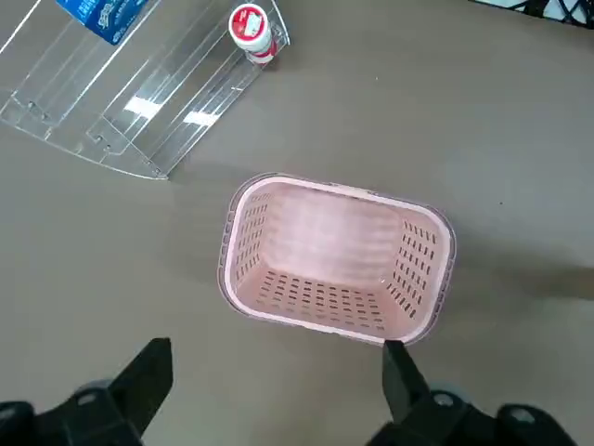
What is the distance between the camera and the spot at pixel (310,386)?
The camera is 69.3 centimetres from the spot at pixel (310,386).
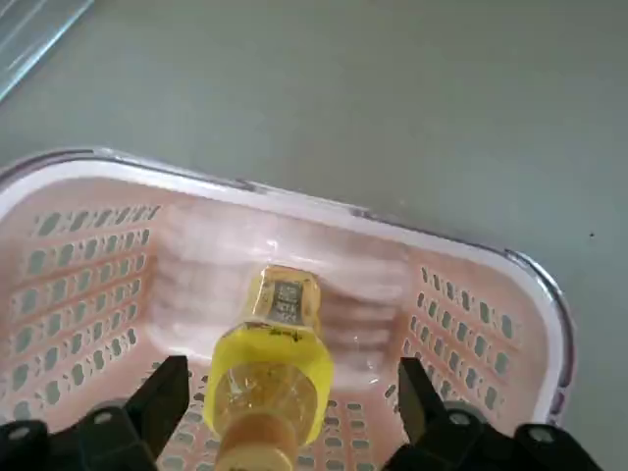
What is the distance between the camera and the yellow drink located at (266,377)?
The camera is 16.5 centimetres from the yellow drink located at (266,377).
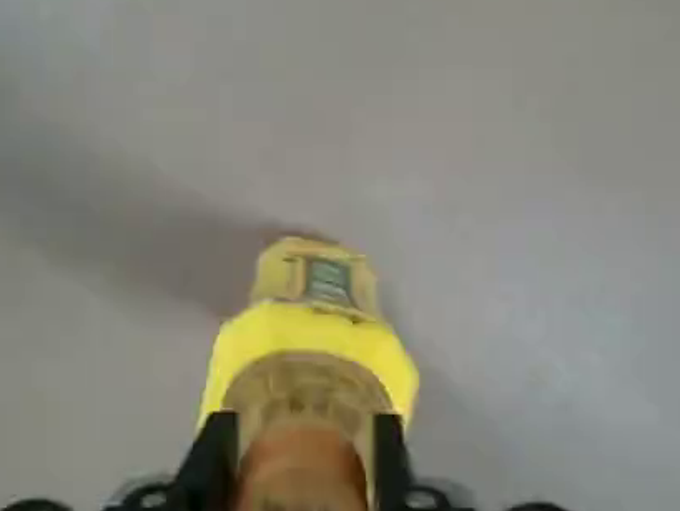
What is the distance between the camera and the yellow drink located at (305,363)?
The camera is 16.6 centimetres from the yellow drink located at (305,363).
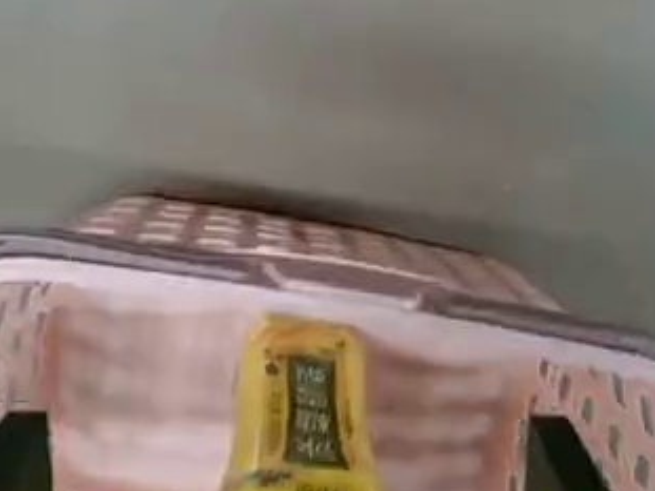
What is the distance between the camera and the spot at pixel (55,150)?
The camera is 39.3 centimetres from the spot at pixel (55,150).
